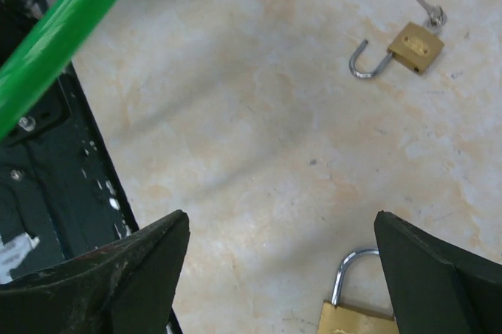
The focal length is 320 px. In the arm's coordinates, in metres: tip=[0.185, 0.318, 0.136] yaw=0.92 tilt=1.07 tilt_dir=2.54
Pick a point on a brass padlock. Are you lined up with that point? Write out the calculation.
Brass padlock: pixel (352, 329)
Spot straight below the gripper: (301, 226)
Error right in the image ≈ 0.039 m
Error up in the image ≈ -0.077 m
Image right, in the arm's axes = (cos(yaw), sin(yaw)) = (cos(0.92), sin(0.92)) = (0.606, 0.796)
Image up, in the arm's axes = (-sin(yaw), cos(yaw)) = (-0.796, 0.606)
Move = error right × image right + error up × image up = 0.039 × (0.606, 0.796) + (-0.077) × (-0.796, 0.606) = (0.085, -0.016) m
New position = tip + move = (0.185, 0.318) + (0.085, -0.016) = (0.270, 0.302) m
Distance to move = √(0.085² + (-0.016)²) = 0.086 m
Lined up (within 0.02 m)? 0.086 ≥ 0.02, so no
